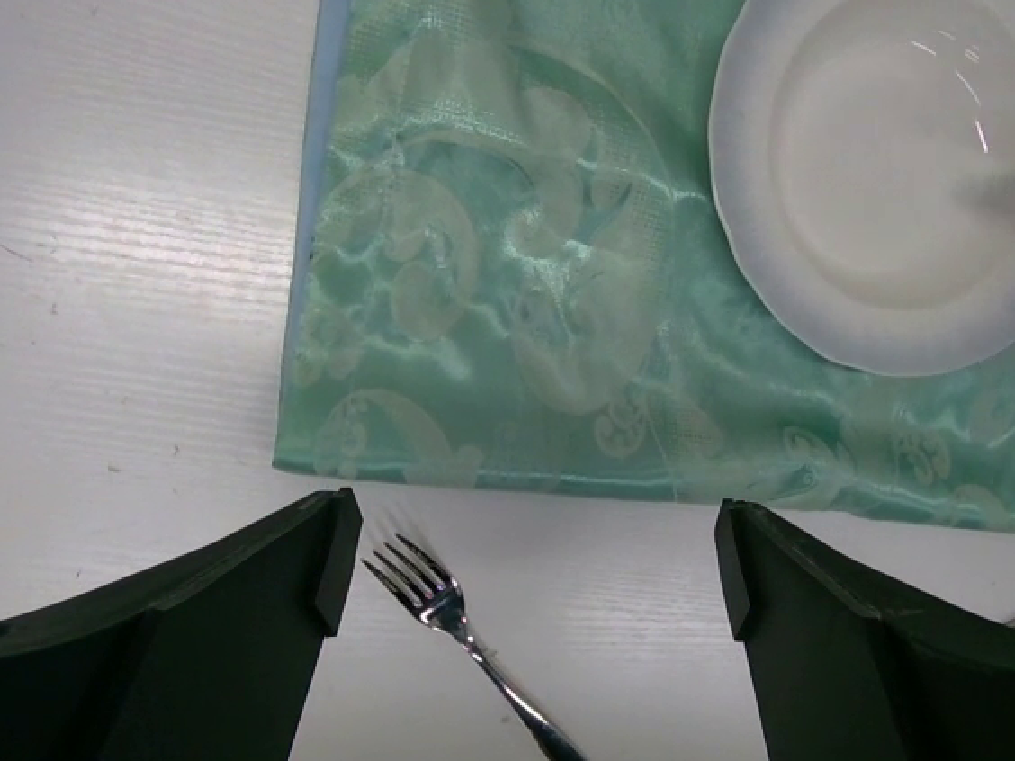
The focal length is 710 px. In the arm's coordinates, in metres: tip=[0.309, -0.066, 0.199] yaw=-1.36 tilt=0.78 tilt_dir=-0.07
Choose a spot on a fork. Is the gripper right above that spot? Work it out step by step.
Fork: at (423, 587)
Spot straight below the gripper: (447, 415)
Error right in the image ≈ -0.011 m
Error up in the image ≈ -0.086 m
Image right, in the arm's axes = (cos(yaw), sin(yaw)) = (cos(-1.36), sin(-1.36)) = (0.209, -0.978)
Image up, in the arm's axes = (-sin(yaw), cos(yaw)) = (0.978, 0.209)
Move = error right · image right + error up · image up = -0.011 · (0.209, -0.978) + (-0.086) · (0.978, 0.209) = (-0.086, -0.007) m
Target = tip + move = (0.309, -0.066) + (-0.086, -0.007) = (0.223, -0.073) m
Distance to move = √((-0.086)² + (-0.007)²) = 0.086 m
Lined up (within 0.02 m)? 0.086 ≥ 0.02, so no
